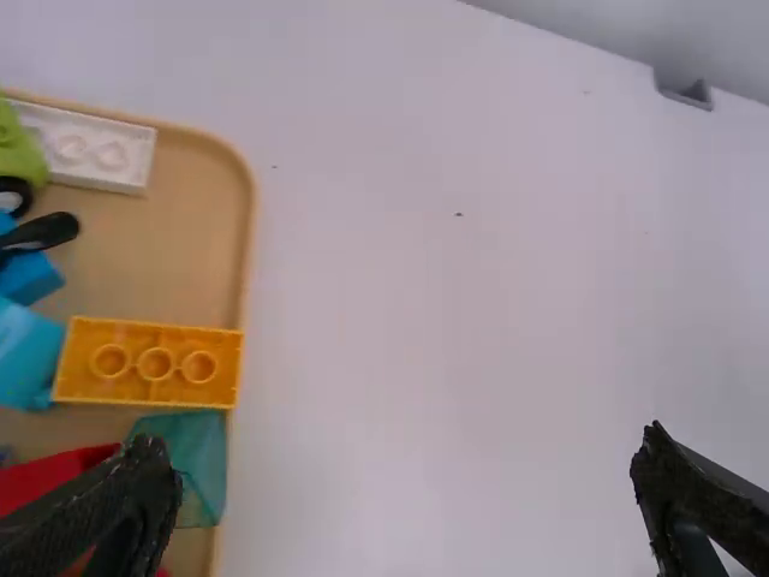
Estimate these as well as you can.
Fingertips to the pale-yellow plastic block, what's the distance? 13.8 centimetres
